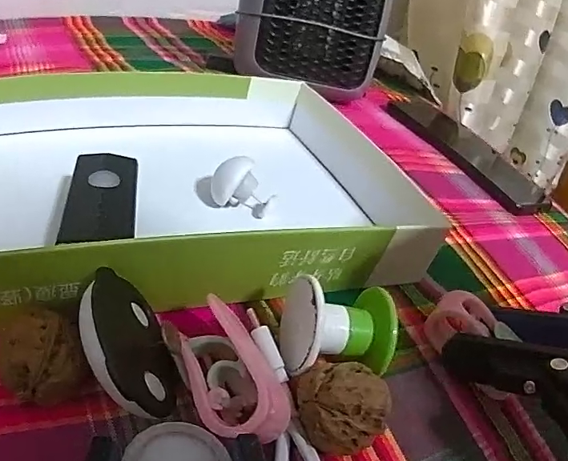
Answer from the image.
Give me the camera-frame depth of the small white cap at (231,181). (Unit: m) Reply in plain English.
I'd say 0.223 m.
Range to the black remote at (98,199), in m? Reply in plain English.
The black remote at (98,199) sits about 0.177 m away.
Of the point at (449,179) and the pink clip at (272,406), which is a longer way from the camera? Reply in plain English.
The point at (449,179) is further.
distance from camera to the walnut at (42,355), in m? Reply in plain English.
The walnut at (42,355) sits about 0.117 m away.
